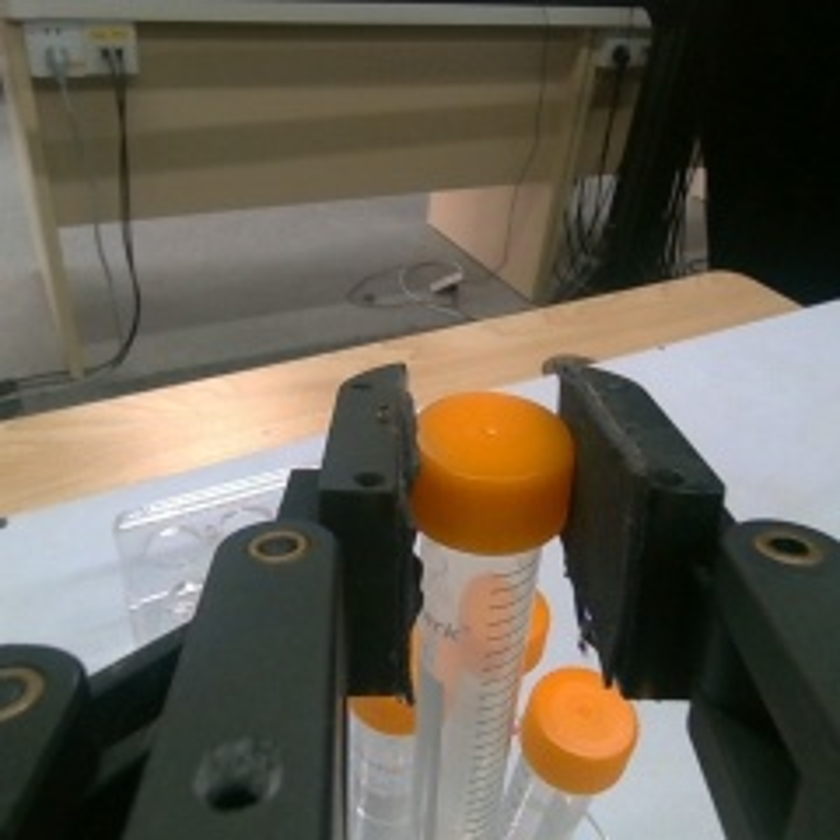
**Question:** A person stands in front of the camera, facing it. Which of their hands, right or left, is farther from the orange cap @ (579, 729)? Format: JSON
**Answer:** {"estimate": "right"}

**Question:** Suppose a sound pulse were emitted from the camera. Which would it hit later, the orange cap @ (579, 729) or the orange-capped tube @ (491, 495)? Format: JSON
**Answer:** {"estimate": "the orange cap"}

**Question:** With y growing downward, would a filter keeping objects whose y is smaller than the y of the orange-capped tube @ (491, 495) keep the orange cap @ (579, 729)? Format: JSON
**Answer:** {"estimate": "no"}

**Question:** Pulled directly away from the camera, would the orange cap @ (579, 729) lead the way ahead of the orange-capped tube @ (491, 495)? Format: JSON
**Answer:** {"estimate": "yes"}

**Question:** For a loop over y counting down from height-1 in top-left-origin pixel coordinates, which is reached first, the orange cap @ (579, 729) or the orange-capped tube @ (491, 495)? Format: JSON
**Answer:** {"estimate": "the orange cap"}

